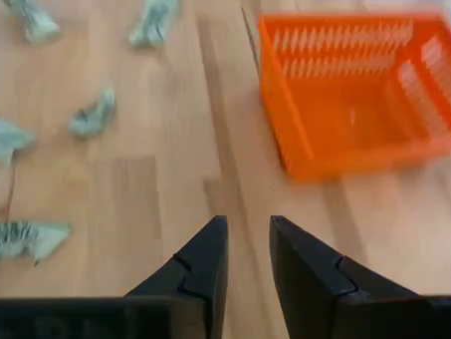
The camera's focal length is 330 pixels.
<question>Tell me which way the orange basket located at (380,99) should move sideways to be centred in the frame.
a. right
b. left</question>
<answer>b</answer>
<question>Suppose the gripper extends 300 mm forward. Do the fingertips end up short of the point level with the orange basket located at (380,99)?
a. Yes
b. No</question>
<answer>b</answer>
